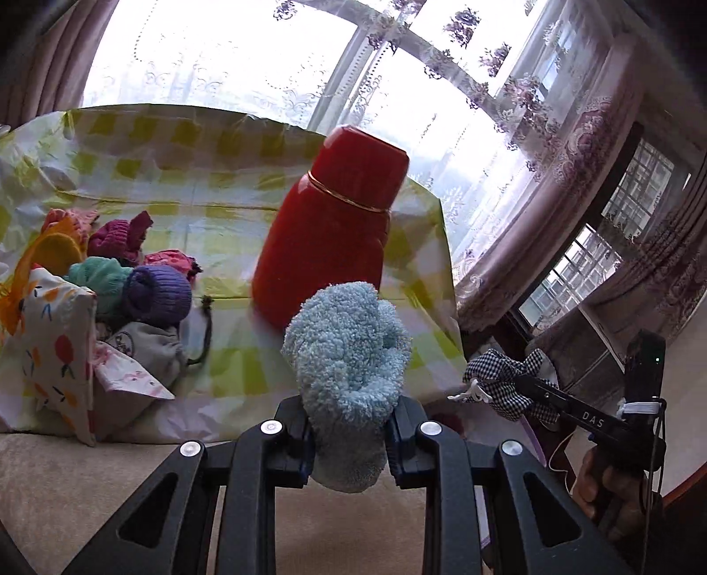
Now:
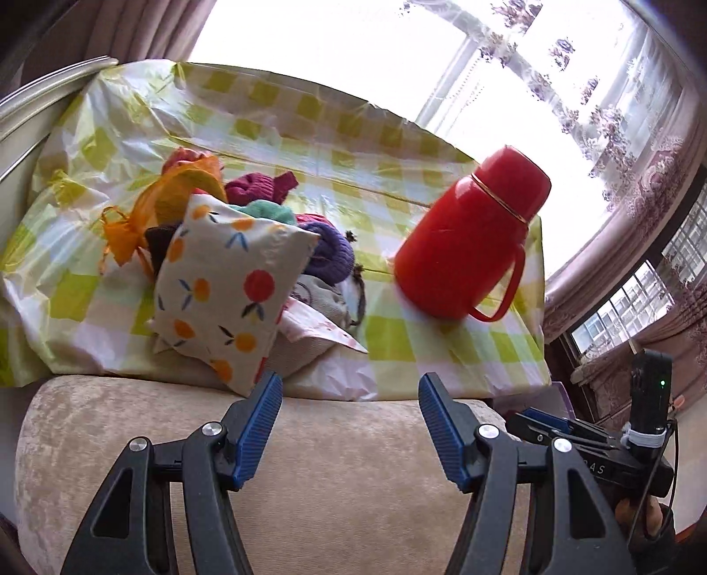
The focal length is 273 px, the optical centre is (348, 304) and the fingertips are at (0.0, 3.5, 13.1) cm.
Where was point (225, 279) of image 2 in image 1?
[45, 346]
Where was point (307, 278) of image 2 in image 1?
[133, 326]
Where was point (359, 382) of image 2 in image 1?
[200, 423]
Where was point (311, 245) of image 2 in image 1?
[90, 306]
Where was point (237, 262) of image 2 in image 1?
[48, 330]
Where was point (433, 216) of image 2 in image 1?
[276, 227]
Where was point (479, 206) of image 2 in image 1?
[318, 206]
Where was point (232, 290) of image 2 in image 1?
[50, 355]
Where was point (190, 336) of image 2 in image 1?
[46, 395]
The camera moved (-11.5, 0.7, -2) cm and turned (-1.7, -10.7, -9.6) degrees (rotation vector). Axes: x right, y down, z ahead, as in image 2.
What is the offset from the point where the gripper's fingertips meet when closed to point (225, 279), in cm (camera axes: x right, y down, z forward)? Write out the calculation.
In image 1: (45, 346)
Lens distortion: too large to triangulate
Estimated depth ≈ 15.1 cm
Right of the camera ≈ -7.4 cm
Down from the camera ≈ -1.5 cm
Offset = (right, down, depth) - fingertips = (-7.4, -1.5, 15.1) - (0.0, 3.5, 13.1) = (-7.4, -5.0, 2.0) cm
Between the fingers? no
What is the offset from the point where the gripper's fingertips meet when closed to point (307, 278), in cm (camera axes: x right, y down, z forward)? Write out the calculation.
In image 1: (133, 326)
Lens distortion: too large to triangulate
Estimated depth ≈ 23.5 cm
Right of the camera = (x - centre x) · depth / focal length = (307 - 348) · 23.5 / 273 = -3.5 cm
Down from the camera = (y - centre y) · depth / focal length = (278 - 304) · 23.5 / 273 = -2.2 cm
Offset = (right, down, depth) - fingertips = (-3.5, -2.2, 23.5) - (0.0, 3.5, 13.1) = (-3.5, -5.7, 10.4) cm
Between the fingers? no
